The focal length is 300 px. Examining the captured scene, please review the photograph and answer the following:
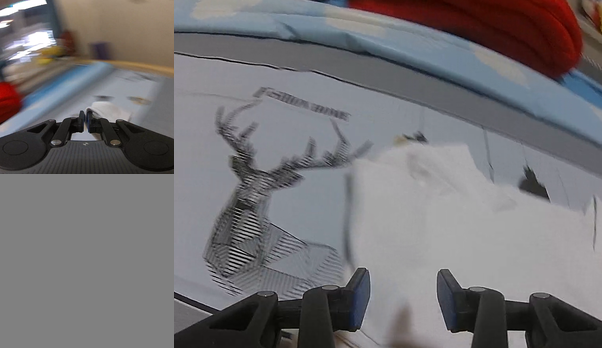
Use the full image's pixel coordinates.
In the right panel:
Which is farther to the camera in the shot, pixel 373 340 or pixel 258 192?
pixel 258 192

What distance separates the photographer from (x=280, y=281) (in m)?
0.224

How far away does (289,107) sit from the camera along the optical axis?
349 mm

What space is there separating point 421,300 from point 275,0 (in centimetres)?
58.5

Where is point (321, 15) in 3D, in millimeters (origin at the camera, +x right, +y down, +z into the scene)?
(-126, -296, 479)

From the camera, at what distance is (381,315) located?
0.226 metres

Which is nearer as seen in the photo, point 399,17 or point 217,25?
point 217,25

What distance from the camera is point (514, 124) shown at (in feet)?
1.509

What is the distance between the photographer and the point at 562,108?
0.527 meters

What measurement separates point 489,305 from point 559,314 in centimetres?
2.4

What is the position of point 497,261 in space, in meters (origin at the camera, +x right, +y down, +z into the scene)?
(0.116, 0.091, 0.288)

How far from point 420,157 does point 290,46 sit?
291 millimetres

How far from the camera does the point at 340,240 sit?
0.857ft

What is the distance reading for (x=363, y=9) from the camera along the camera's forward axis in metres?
0.565

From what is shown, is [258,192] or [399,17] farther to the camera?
[399,17]

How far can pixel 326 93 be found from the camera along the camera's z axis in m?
0.382

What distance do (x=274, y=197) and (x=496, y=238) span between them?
23.9cm
